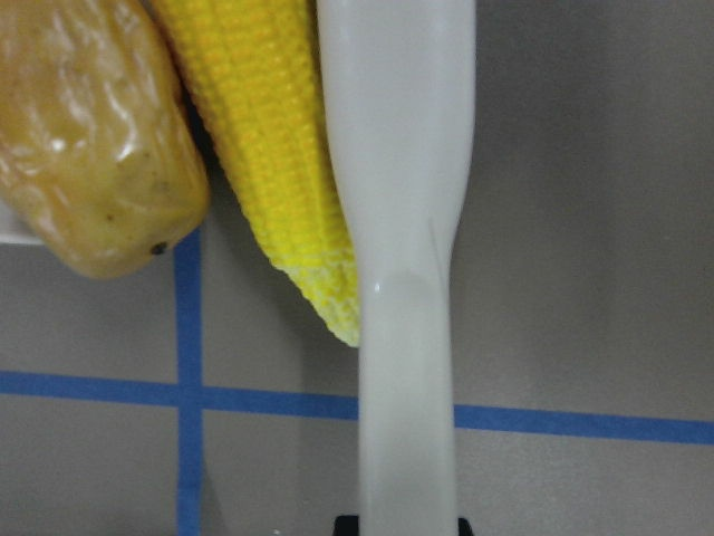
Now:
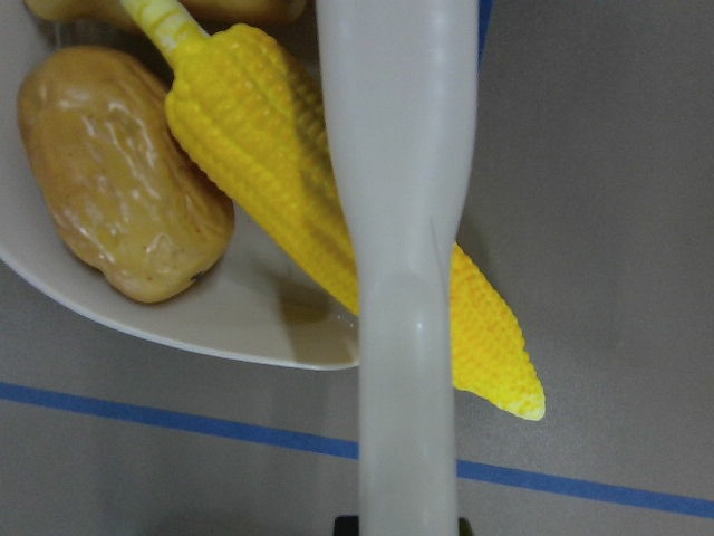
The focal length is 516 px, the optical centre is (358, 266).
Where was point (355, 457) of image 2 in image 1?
[142, 402]
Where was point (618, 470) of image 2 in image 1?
[456, 384]
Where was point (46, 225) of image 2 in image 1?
out of view
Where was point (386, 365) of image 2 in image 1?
moved
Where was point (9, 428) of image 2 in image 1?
out of view
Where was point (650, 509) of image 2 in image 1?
[506, 432]
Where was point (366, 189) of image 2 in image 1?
moved
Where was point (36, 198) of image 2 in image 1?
out of view
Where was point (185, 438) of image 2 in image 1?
out of view
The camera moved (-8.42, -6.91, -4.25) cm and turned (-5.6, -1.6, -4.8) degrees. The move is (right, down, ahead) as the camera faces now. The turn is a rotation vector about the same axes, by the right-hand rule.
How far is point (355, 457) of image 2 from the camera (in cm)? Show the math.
Match in image 1: (142, 402)
Lens distortion: small
Corrected for the turn = (142, 402) rotated by (5.6, 1.6, 4.8) degrees = (154, 331)
Disparity in x = 154 - 355 = -201 px
Pixels from centre = 154 - 358 = -204 px
Depth = (focal length × move right - pixels from centre × move ahead) / disparity = (516 × (-8.42) - (-204) × (-4.25)) / (-201) = (-4344.72 - 867) / (-201) = -5211.72 / (-201) = 25.9 cm
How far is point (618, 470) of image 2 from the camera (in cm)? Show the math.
Match in image 1: (456, 384)
Lens distortion: small
Corrected for the turn = (456, 384) rotated by (5.6, 1.6, 4.8) degrees = (461, 341)
Disparity in x = 461 - 618 = -157 px
Pixels from centre = 461 - 358 = 103 px
Depth = (focal length × move right - pixels from centre × move ahead) / disparity = (516 × (-8.42) - 103 × (-4.25)) / (-157) = (-4344.72 - (-437.75)) / (-157) = -3906.97 / (-157) = 24.9 cm
